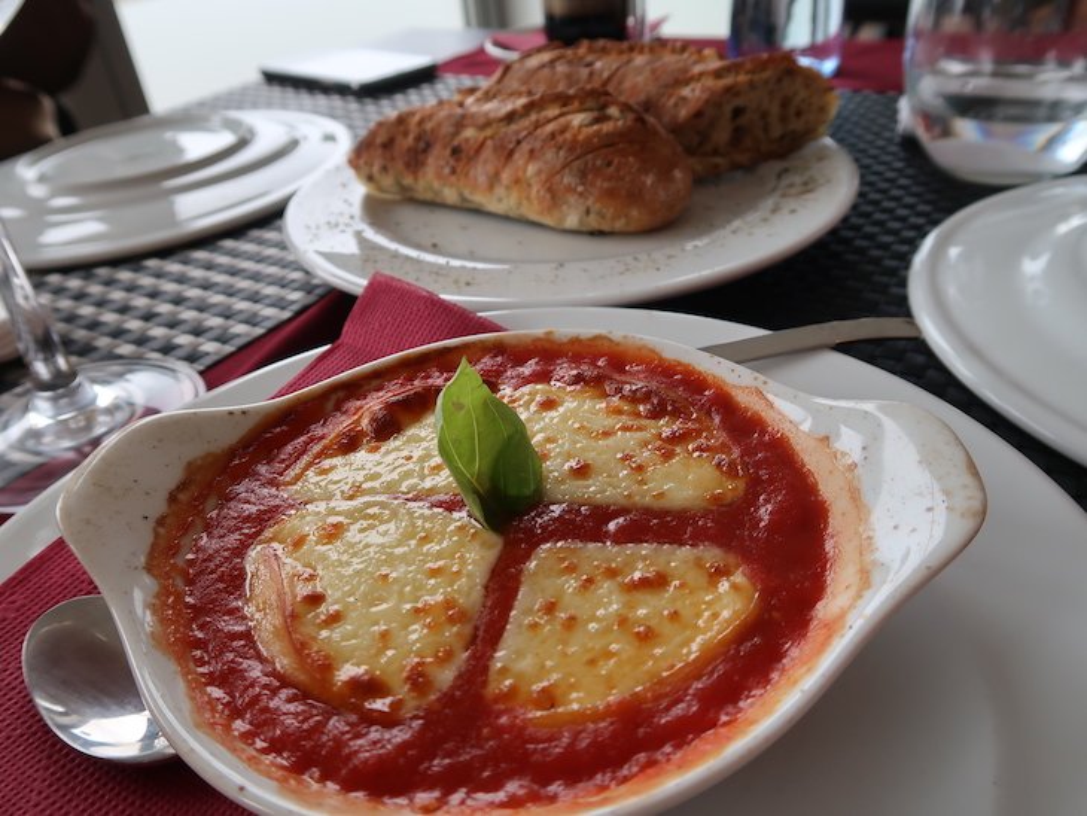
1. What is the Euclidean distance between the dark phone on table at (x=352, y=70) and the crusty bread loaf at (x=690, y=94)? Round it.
About 11in.
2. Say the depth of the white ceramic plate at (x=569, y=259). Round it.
About 17in.
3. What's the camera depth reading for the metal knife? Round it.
About 13in.
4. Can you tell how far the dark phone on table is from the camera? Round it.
About 28in.
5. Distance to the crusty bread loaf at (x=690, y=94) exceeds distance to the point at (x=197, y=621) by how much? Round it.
About 9in.
